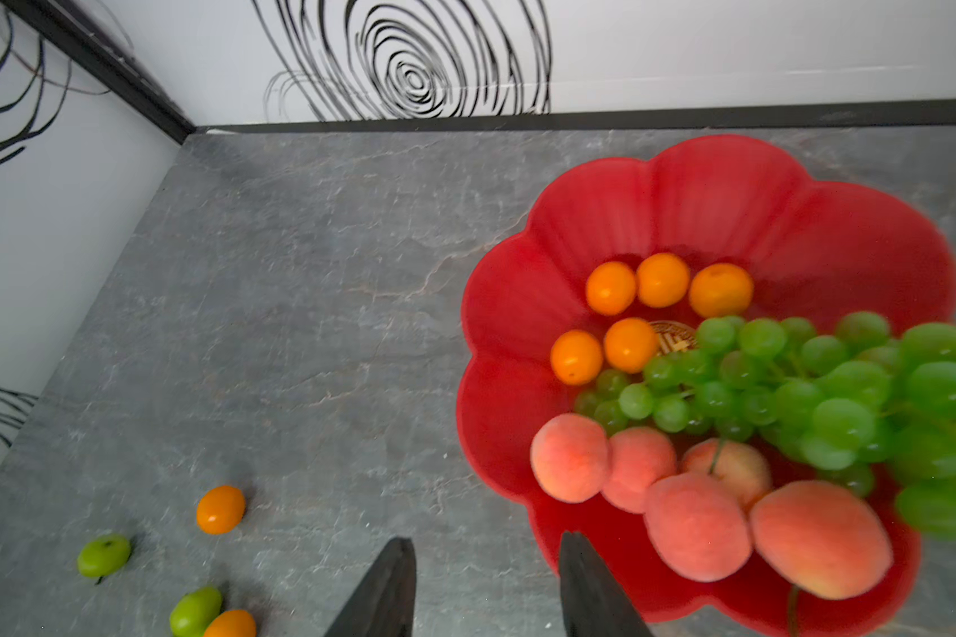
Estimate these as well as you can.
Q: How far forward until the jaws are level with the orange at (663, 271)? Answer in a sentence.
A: It's 16.6cm.
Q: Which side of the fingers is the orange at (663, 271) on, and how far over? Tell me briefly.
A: Approximately 11.5cm to the right.
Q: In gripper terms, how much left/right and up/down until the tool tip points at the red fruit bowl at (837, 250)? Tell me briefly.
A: 19.6cm to the right and 3.3cm up in the gripper's frame.
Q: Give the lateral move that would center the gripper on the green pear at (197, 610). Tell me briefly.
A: Probably 20.5cm to the left.
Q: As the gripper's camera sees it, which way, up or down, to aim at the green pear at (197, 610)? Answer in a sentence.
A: Move the hand down.
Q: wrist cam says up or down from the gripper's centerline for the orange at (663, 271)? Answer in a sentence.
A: The answer is up.
